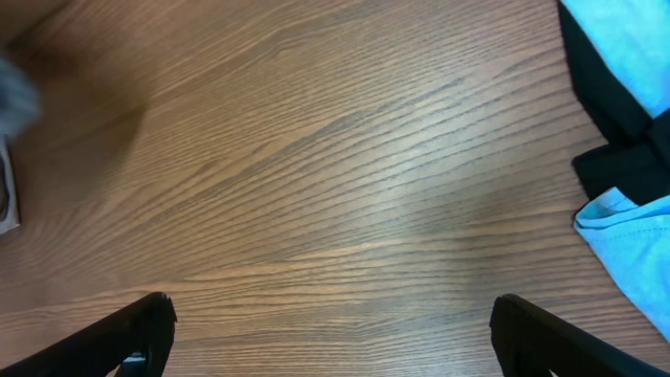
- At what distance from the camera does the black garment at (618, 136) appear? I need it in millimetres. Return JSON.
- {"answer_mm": 234}
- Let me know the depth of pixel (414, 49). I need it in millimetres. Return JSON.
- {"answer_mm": 293}
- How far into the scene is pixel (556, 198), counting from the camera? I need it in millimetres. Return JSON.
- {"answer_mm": 263}
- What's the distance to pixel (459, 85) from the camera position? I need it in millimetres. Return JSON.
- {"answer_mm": 282}
